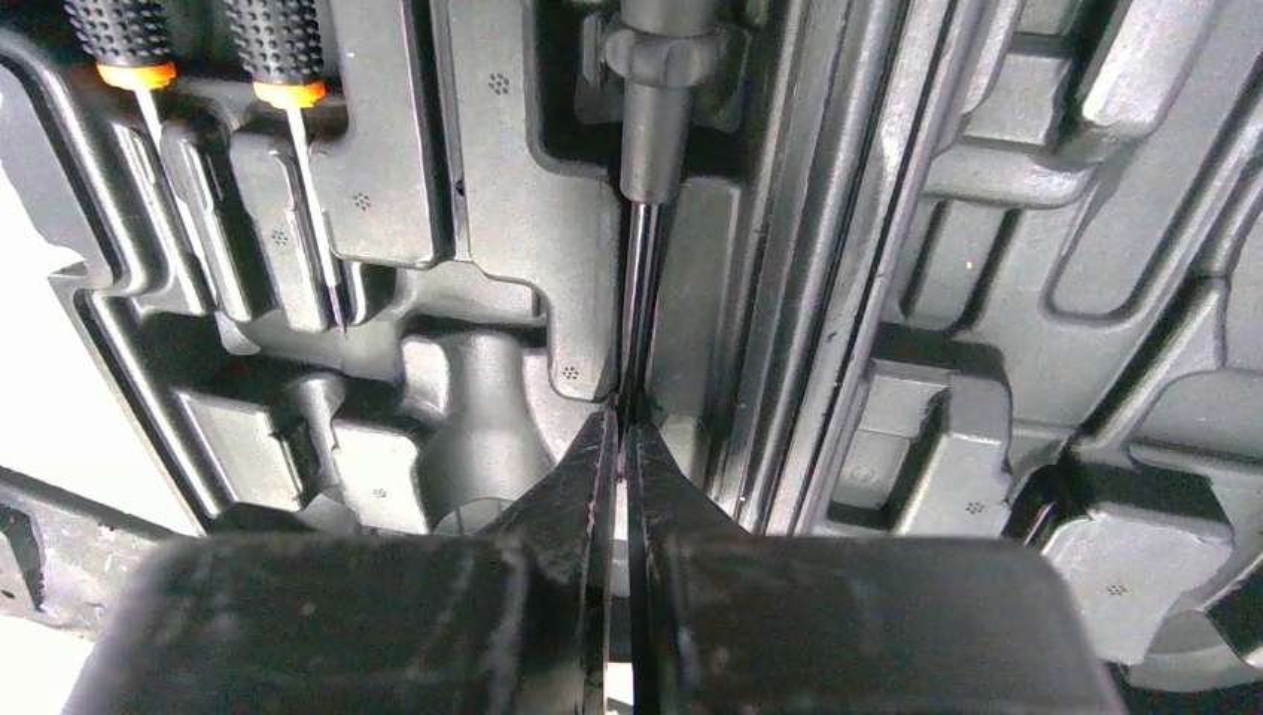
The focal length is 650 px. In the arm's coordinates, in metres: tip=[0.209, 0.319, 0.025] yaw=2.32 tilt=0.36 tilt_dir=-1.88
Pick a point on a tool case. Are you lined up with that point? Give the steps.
Tool case: pixel (958, 364)
Where the gripper would land: (621, 432)
Error right in the image ≈ 0.068 m
Error up in the image ≈ 0.025 m
Image right, in the arm's axes = (cos(yaw), sin(yaw)) = (cos(2.32), sin(2.32)) = (-0.681, 0.732)
Image up, in the arm's axes = (-sin(yaw), cos(yaw)) = (-0.732, -0.681)
Move = error right · image right + error up · image up = 0.068 · (-0.681, 0.732) + 0.025 · (-0.732, -0.681) = (-0.065, 0.033) m
Target = tip + move = (0.209, 0.319) + (-0.065, 0.033) = (0.144, 0.352) m
Length of the move = √((-0.065)² + 0.033²) = 0.073 m
Lined up (within 0.02 m)? 0.073 ≥ 0.02, so no
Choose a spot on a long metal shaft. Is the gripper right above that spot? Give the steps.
Long metal shaft: pixel (331, 271)
Where the gripper would land: (621, 432)
Error right in the image ≈ -0.060 m
Error up in the image ≈ 0.038 m
Image right, in the arm's axes = (cos(yaw), sin(yaw)) = (cos(2.32), sin(2.32)) = (-0.681, 0.732)
Image up, in the arm's axes = (-sin(yaw), cos(yaw)) = (-0.732, -0.681)
Move = error right · image right + error up · image up = -0.060 · (-0.681, 0.732) + 0.038 · (-0.732, -0.681) = (0.013, -0.070) m
Target = tip + move = (0.209, 0.319) + (0.013, -0.070) = (0.222, 0.249) m
Length of the move = √(0.013² + (-0.070)²) = 0.071 m
Lined up (within 0.02 m)? 0.071 ≥ 0.02, so no
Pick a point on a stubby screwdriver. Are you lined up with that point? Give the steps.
Stubby screwdriver: pixel (286, 85)
Where the gripper would land: (621, 432)
Error right in the image ≈ -0.056 m
Error up in the image ≈ 0.075 m
Image right, in the arm's axes = (cos(yaw), sin(yaw)) = (cos(2.32), sin(2.32)) = (-0.681, 0.732)
Image up, in the arm's axes = (-sin(yaw), cos(yaw)) = (-0.732, -0.681)
Move = error right · image right + error up · image up = -0.056 · (-0.681, 0.732) + 0.075 · (-0.732, -0.681) = (-0.017, -0.092) m
Target = tip + move = (0.209, 0.319) + (-0.017, -0.092) = (0.192, 0.227) m
Length of the move = √((-0.017)² + (-0.092)²) = 0.094 m
Lined up (within 0.02 m)? 0.094 ≥ 0.02, so no
